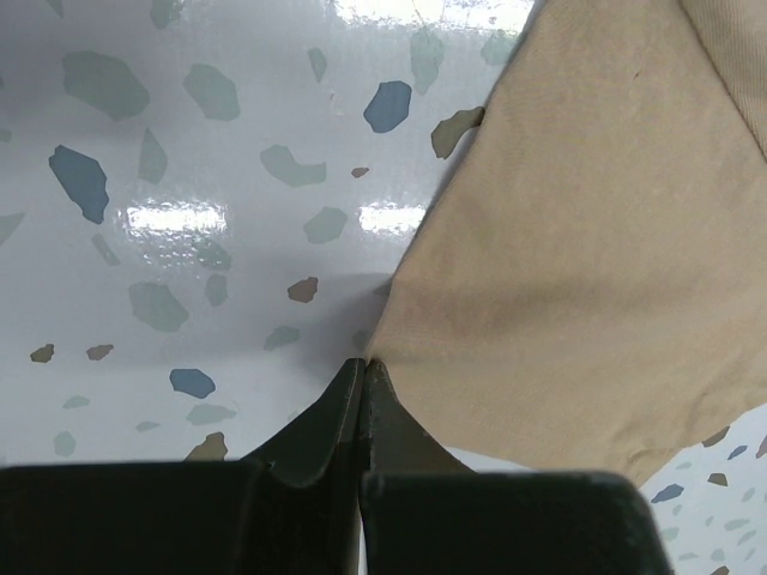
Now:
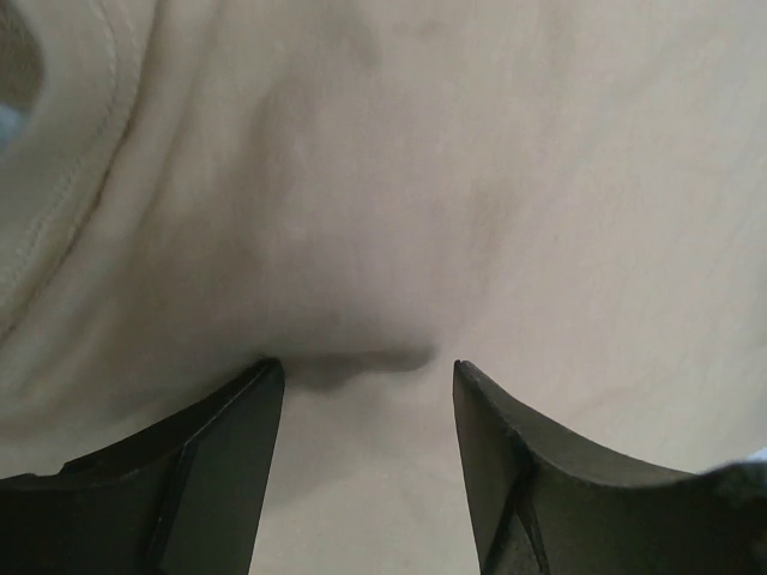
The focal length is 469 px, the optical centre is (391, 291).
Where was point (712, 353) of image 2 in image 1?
out of view
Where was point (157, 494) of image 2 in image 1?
on the gripper
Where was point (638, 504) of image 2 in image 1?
on the gripper
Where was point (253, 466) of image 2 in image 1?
on the gripper
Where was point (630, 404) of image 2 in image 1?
out of view
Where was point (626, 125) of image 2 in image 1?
out of view
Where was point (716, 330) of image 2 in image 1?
out of view
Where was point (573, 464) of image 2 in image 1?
on the gripper
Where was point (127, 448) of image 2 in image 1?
on the gripper
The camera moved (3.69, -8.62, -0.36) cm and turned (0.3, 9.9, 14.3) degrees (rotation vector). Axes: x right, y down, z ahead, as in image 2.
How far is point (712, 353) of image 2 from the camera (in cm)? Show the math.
Same point in image 1: out of view, so can't triangulate
Depth ≈ 27.7 cm
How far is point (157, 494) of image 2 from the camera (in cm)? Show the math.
Same point in image 1: it moves with the camera, so can't triangulate
Depth ≈ 6.7 cm
